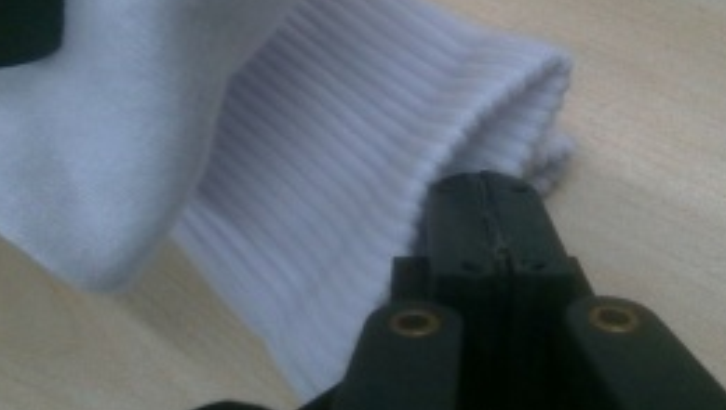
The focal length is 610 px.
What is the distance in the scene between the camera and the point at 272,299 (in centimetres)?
11.5

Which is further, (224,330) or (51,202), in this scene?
(224,330)

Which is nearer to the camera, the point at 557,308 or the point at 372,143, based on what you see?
the point at 557,308

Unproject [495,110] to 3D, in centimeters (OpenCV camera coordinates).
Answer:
(2.1, -1.5, 9.5)

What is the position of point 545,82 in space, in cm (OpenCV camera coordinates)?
(3.0, -2.0, 9.6)

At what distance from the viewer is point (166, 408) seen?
0.14 metres

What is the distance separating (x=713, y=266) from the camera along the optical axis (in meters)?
0.11

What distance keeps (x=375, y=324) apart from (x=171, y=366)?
84 millimetres

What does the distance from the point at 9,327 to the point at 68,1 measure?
0.341ft

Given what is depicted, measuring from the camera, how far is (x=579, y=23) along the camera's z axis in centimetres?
12.4

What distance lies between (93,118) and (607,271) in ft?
0.30

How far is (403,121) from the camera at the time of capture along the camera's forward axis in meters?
0.11

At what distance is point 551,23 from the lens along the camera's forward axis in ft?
0.41

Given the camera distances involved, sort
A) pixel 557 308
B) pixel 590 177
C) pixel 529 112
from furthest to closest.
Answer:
pixel 590 177 → pixel 529 112 → pixel 557 308

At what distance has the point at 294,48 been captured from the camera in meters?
0.12

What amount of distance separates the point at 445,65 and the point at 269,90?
0.124ft

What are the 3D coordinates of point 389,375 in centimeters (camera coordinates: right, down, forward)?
(0.3, 1.7, 6.1)

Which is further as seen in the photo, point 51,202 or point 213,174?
point 213,174

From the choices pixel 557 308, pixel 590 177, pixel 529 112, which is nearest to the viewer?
pixel 557 308

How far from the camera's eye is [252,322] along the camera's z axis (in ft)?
0.41

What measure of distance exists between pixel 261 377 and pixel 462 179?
2.37 inches

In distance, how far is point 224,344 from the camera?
0.445 feet

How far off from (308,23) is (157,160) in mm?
47
